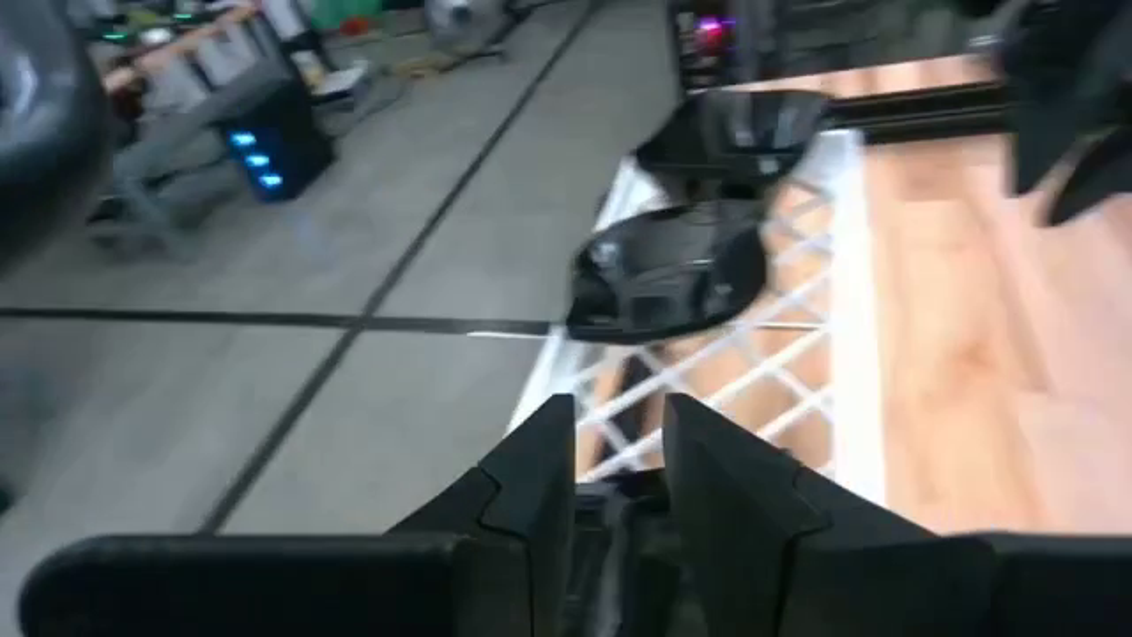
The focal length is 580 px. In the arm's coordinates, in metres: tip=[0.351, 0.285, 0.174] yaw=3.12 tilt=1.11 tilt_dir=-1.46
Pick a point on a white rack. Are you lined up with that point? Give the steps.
White rack: pixel (842, 400)
Where the gripper would land if it went straight down: below the image
Error right in the image ≈ 0.069 m
Error up in the image ≈ 0.066 m
Image right, in the arm's axes = (cos(yaw), sin(yaw)) = (cos(3.12), sin(3.12)) = (-1.000, 0.022)
Image up, in the arm's axes = (-sin(yaw), cos(yaw)) = (-0.022, -1.000)
Move = error right × image right + error up × image up = 0.069 × (-1.000, 0.022) + 0.066 × (-0.022, -1.000) = (-0.070, -0.064) m
Goal = tip + move = (0.351, 0.285) + (-0.070, -0.064) = (0.281, 0.221) m
Distance to move = √((-0.070)² + (-0.064)²) = 0.095 m
Lined up (within 0.02 m)? 0.095 ≥ 0.02, so no
